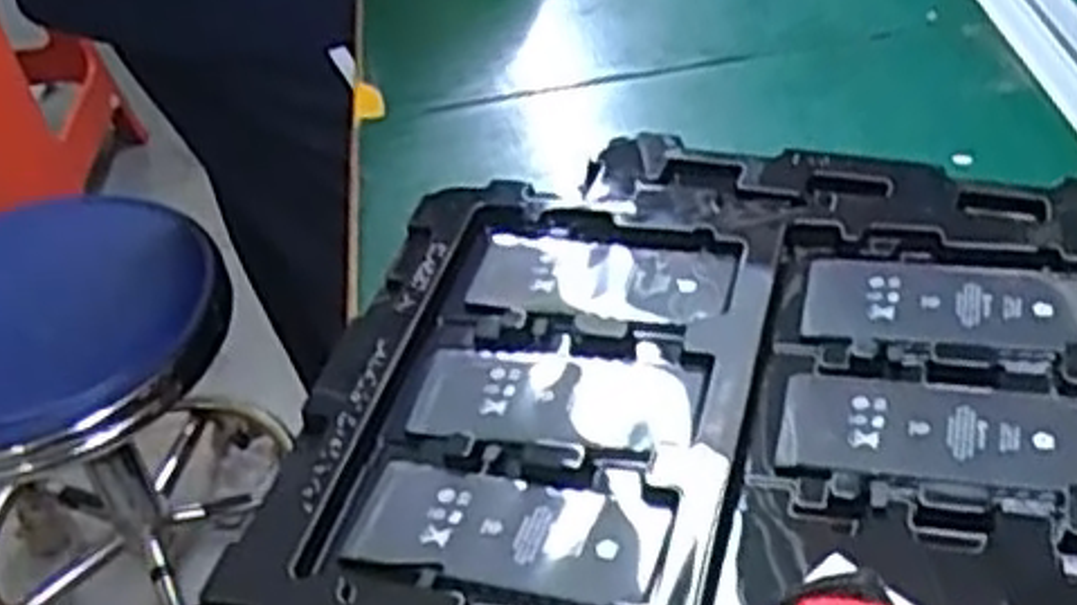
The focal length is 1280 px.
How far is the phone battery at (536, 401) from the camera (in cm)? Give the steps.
Edge pixels: (418, 390), (698, 412)
Actual size: about 9.1 cm
Apparent size = sqrt((698 - 418)^2 + (412 - 390)^2) = 281 px
Distance = focal length * actual size / apparent size = 1280 * 9.1 / 281 = 41.5 cm
